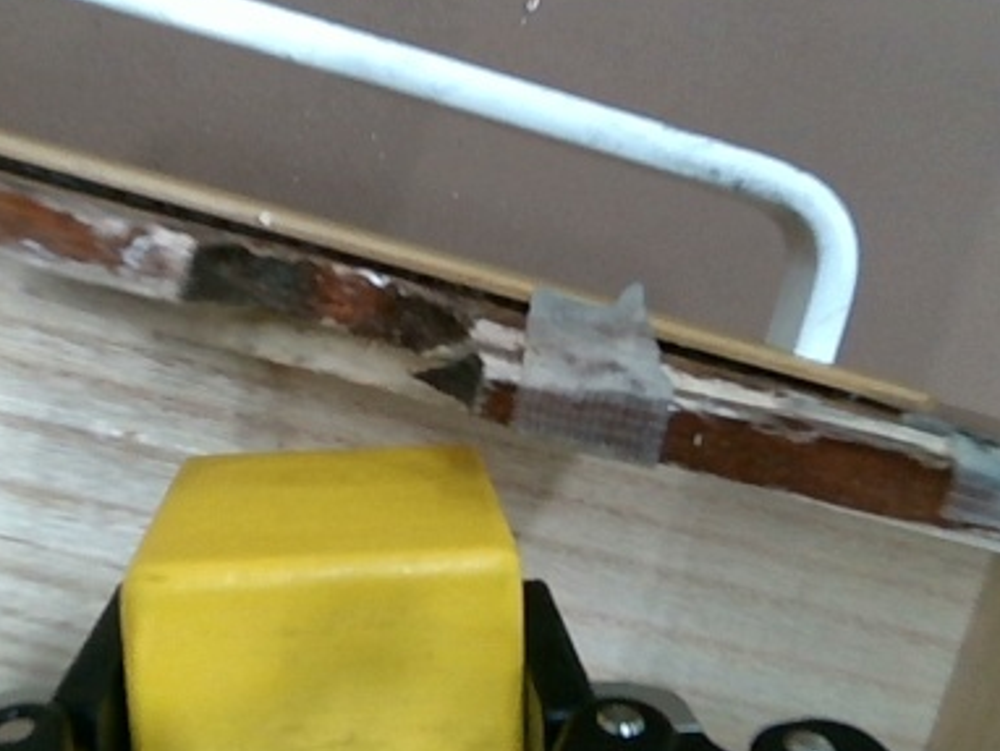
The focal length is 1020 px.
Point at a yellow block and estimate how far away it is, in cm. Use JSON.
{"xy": [323, 605], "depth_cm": 12.3}
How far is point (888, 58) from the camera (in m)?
0.313
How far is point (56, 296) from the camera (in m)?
0.188
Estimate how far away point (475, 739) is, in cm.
12.7
